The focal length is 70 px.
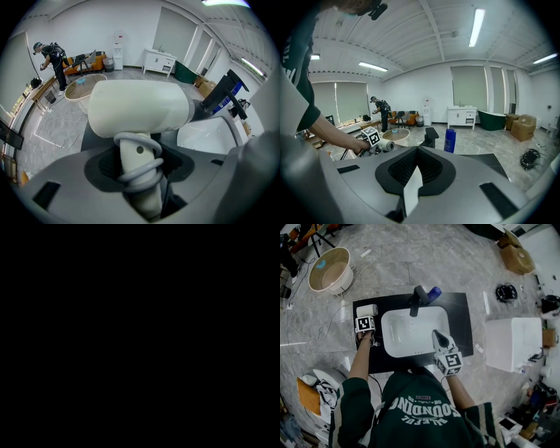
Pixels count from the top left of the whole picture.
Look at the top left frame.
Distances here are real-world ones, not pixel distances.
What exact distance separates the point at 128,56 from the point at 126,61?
0.727 ft

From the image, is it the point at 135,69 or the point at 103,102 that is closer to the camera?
the point at 103,102

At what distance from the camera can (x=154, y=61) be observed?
1711 millimetres

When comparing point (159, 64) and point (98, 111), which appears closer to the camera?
point (98, 111)

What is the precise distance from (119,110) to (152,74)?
8.029 feet

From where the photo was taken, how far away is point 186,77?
198.8cm

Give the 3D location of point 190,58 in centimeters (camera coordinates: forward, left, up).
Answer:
(183.1, -199.1, 214.2)

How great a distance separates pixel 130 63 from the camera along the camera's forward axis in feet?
6.73

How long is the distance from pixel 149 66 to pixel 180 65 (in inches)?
43.42

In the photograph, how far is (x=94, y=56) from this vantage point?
1.04 metres

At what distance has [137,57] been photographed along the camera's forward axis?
6.195 ft

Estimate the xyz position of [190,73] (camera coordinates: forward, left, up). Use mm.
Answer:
(1833, -1791, 1362)

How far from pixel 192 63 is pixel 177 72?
1.15m

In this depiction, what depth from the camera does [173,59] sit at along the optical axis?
1.63 meters

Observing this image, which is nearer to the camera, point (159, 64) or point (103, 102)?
point (103, 102)

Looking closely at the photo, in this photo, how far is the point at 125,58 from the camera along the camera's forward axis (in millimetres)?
1876

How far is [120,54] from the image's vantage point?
1562mm
